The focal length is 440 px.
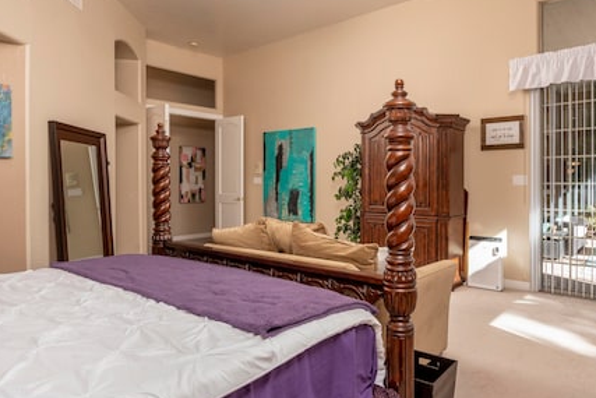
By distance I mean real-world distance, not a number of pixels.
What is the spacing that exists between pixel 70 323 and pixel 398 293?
1146 millimetres

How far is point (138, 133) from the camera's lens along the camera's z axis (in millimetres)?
6300

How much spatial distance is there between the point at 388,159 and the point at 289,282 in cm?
69

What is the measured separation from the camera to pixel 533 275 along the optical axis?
4.22m

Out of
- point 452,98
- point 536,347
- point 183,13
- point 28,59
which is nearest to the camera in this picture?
point 536,347

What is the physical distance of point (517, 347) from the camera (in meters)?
2.89

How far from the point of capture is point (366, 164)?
5.01 m

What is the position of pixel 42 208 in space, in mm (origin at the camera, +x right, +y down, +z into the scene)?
(-2128, 72, 3981)

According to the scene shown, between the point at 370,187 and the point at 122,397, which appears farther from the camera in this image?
the point at 370,187

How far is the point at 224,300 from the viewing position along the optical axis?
1.65m

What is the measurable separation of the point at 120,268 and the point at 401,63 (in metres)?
4.14

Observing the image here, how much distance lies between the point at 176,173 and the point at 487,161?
18.6 ft

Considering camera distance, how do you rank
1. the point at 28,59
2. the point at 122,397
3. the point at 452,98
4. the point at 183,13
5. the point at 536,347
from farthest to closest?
the point at 183,13 → the point at 452,98 → the point at 28,59 → the point at 536,347 → the point at 122,397

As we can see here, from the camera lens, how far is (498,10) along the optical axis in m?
4.36

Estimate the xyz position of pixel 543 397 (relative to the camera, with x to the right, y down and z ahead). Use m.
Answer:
(1.30, 1.04, 2.22)

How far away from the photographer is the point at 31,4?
3.74 meters

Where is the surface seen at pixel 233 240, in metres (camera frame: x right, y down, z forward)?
(-0.39, 0.26, 2.81)

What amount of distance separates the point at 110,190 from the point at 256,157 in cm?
249

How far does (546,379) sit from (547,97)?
9.57 ft

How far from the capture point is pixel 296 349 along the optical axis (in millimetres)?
1327

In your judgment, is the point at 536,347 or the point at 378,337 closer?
the point at 378,337

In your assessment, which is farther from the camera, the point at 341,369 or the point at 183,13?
the point at 183,13

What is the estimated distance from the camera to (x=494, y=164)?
14.7ft
